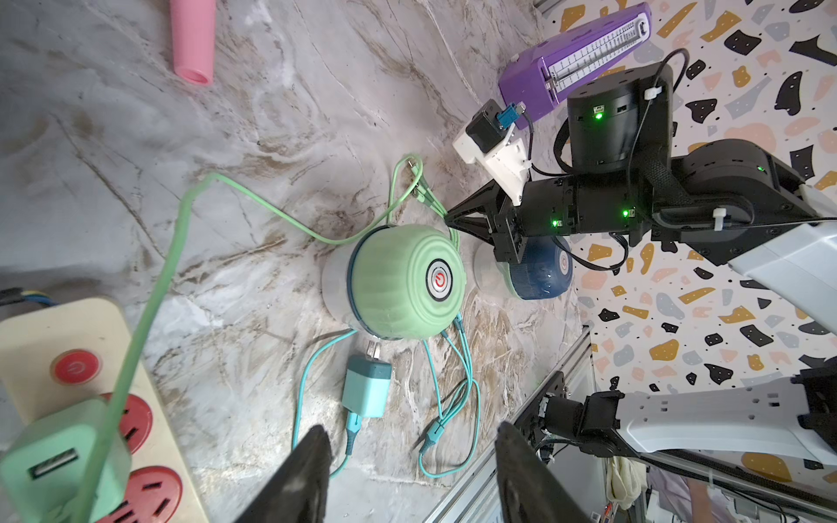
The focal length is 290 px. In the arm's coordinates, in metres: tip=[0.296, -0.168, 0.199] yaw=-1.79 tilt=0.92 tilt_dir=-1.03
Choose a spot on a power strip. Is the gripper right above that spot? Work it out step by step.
Power strip: at (65, 344)
Going straight down, the gripper lands at: (249, 362)
Error right in the image ~ -0.093 m
Error up in the image ~ 0.023 m
Image right, in the arm's axes = (cos(yaw), sin(yaw)) = (cos(-1.79), sin(-1.79)) = (-0.217, -0.976)
Image up, in the arm's axes = (-sin(yaw), cos(yaw)) = (0.976, -0.217)
Move = error right * image right + error up * image up = -0.093 * (-0.217, -0.976) + 0.023 * (0.976, -0.217) = (0.043, 0.086) m
New position = tip + move = (0.296, -0.168) + (0.043, 0.086) = (0.339, -0.082) m
Distance to move = sqrt(0.043**2 + 0.086**2) = 0.096 m
Lined up (within 0.02 m)? 0.096 >= 0.02, so no
